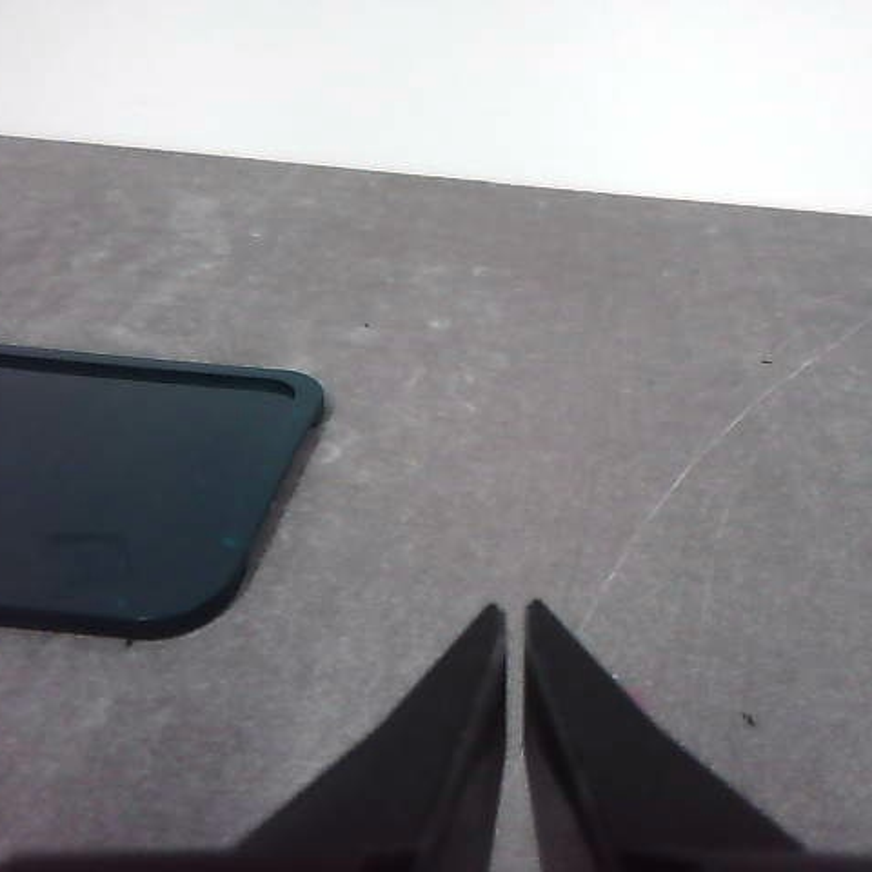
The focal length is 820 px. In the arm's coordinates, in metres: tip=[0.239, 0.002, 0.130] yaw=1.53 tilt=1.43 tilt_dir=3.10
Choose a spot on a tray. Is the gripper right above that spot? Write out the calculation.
Tray: pixel (99, 500)
Going straight down, the gripper lands: below the image
Offset right in the image: about -0.153 m
Offset up in the image: about 0.164 m
Image right, in the arm's axes = (cos(yaw), sin(yaw)) = (cos(1.53), sin(1.53)) = (0.041, 0.999)
Image up, in the arm's axes = (-sin(yaw), cos(yaw)) = (-0.999, 0.041)
Move = offset right * image right + offset up * image up = -0.153 * (0.041, 0.999) + 0.164 * (-0.999, 0.041) = (-0.170, -0.146) m
New position = tip + move = (0.239, 0.002) + (-0.170, -0.146) = (0.069, -0.144) m
Length of the move = sqrt((-0.170)^2 + (-0.146)^2) = 0.224 m
Lined up (within 0.02 m)? 0.224 >= 0.02, so no
